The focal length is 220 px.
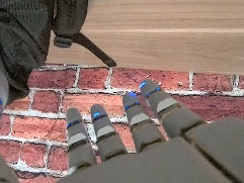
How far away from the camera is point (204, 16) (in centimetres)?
38.3

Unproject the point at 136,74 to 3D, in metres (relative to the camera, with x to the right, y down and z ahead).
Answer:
(0.032, -0.040, 0.598)

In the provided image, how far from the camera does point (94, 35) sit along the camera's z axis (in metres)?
0.474

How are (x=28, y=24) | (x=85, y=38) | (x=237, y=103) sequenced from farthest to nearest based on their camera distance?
(x=237, y=103), (x=85, y=38), (x=28, y=24)

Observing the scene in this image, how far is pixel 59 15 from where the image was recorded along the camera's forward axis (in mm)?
316

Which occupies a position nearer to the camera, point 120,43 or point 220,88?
point 120,43

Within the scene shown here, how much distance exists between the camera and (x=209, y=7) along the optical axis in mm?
362

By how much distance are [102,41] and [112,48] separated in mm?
31

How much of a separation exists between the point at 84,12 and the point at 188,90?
345 mm

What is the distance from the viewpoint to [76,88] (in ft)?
2.018

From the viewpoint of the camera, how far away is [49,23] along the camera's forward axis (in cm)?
26.4

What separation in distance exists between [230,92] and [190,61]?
13.0cm

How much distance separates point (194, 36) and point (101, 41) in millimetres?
183

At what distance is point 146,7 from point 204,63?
215mm

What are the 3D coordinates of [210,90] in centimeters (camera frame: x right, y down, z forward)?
(20.5, -0.1, 58.0)

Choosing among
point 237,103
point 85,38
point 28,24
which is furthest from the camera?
point 237,103

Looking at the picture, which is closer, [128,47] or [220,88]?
[128,47]

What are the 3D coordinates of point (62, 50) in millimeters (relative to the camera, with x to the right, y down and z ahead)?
(-154, -94, 558)

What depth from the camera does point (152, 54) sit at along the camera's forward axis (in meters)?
0.512

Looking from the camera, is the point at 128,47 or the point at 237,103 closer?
the point at 128,47

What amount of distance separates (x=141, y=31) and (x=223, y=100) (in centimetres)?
26.8

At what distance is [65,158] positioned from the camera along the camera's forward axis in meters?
0.565

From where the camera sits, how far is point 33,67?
0.308m
